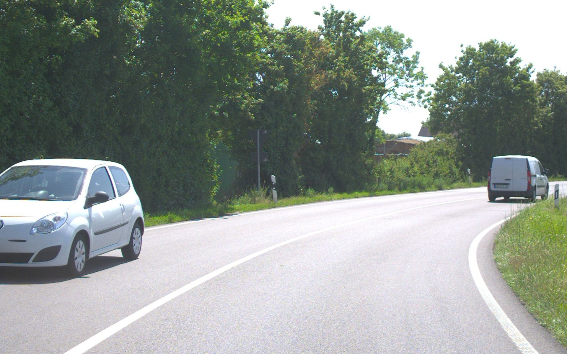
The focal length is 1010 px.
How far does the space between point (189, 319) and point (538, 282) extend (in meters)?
4.39

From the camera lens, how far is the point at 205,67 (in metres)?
27.5

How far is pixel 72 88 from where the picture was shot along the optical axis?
23.1m

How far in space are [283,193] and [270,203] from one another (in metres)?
1.03

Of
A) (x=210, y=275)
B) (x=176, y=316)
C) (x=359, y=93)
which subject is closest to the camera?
(x=176, y=316)

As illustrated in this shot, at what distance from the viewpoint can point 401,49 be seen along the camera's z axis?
5096 cm

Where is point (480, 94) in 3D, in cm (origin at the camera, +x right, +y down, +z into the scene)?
(1203, -473, 6128)

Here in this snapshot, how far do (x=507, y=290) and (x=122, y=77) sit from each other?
15.1 metres

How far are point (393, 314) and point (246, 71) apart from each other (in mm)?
22065

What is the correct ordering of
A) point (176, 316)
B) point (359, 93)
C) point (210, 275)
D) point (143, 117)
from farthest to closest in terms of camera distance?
point (359, 93)
point (143, 117)
point (210, 275)
point (176, 316)

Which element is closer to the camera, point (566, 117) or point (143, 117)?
point (143, 117)

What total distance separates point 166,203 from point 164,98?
2985 mm

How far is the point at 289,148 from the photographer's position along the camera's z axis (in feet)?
126

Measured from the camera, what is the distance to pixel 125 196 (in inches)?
564

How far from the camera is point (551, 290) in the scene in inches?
439

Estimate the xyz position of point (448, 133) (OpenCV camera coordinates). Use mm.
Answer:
(9838, -2326, 59686)

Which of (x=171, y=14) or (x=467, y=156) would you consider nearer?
(x=171, y=14)

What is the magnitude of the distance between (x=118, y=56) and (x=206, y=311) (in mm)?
15932

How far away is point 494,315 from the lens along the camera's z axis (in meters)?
10.4

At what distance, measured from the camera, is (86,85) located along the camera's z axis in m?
23.9

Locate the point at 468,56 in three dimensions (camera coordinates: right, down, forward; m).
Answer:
(11.75, -7.31, 63.54)

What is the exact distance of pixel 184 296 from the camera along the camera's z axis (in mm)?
11209
